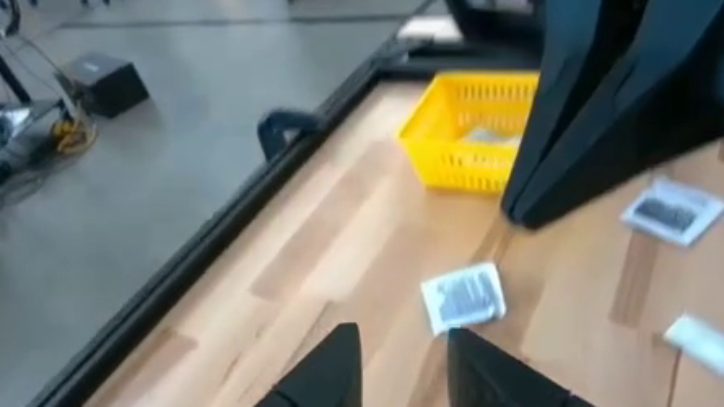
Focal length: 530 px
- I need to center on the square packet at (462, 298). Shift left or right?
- right
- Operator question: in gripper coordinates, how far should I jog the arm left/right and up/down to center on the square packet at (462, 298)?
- right by 6.1 cm, down by 10.0 cm
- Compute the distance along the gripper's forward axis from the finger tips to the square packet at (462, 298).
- approx. 24.4 cm
